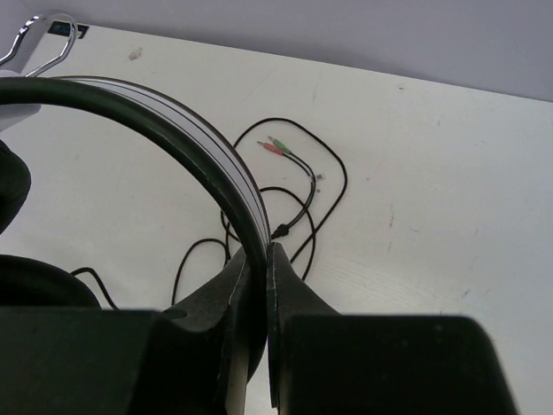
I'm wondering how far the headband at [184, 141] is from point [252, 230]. roughly 1.3 inches
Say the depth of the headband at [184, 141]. roughly 4.1 inches
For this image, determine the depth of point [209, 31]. roughly 24.9 inches
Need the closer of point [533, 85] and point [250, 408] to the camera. point [250, 408]
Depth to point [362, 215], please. roughly 19.2 inches
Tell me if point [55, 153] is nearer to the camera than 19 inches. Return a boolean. false
